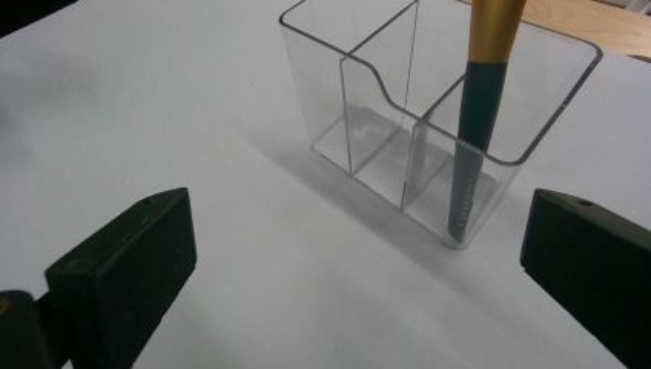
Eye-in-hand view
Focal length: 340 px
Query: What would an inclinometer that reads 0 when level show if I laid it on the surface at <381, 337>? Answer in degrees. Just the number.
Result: 0
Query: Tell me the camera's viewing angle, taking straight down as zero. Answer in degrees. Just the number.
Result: 33
